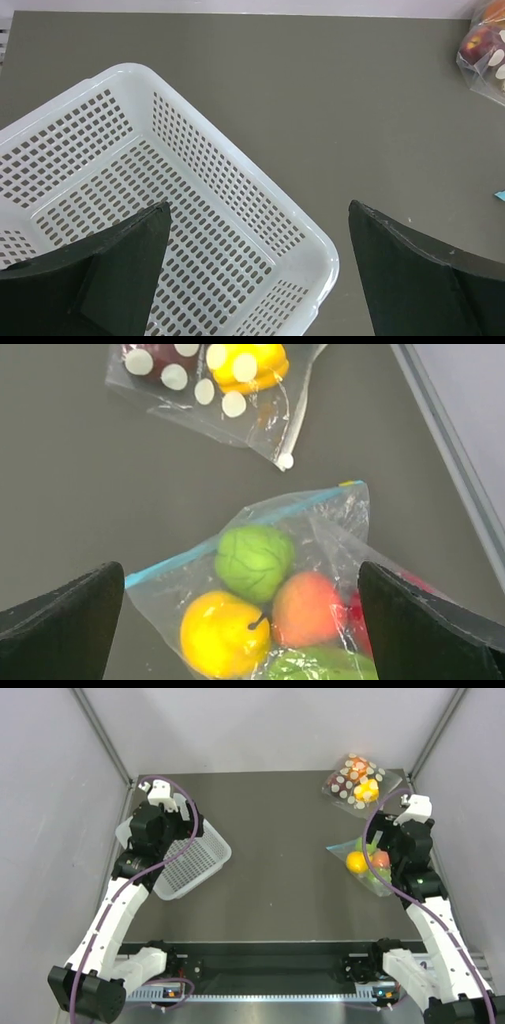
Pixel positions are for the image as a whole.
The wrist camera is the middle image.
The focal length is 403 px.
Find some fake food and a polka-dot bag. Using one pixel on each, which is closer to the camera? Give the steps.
Fake food: at (222, 634), depth ~ 31.7 cm
Polka-dot bag: at (219, 357), depth ~ 44.7 cm
Compare the depths: 31.7 < 44.7
Closer to the camera: fake food
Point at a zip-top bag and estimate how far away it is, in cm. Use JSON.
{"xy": [332, 521], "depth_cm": 41.9}
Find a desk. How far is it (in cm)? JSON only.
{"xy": [24, 470], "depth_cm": 45.4}
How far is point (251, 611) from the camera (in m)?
0.33
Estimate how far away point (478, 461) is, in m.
0.44
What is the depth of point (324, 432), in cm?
46.4
